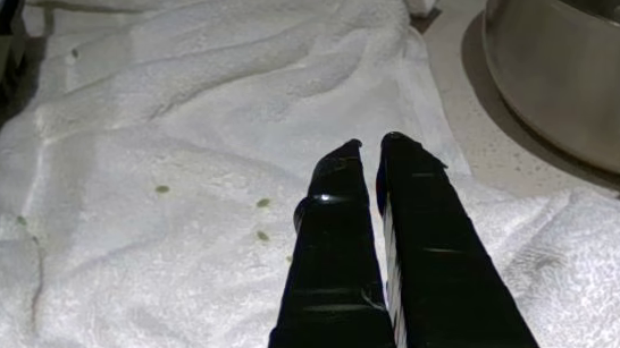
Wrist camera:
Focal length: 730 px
Query: Out of the spot at (503, 13) and the spot at (135, 297), which is closer in?
Result: spot at (135, 297)
Query: Along the viewing direction, how far away is the rumpled white towel at pixel (185, 234)? (Unit: cm) A rough figure will do. Leave out the unit.
Result: 42
Query: depth of the spot at (591, 44)
(Unit: cm) A rough figure will do. Leave out the unit.
Result: 41
Query: Tell me which of the spot at (388, 74) and the spot at (511, 261) is more distant from the lens.
Result: spot at (388, 74)
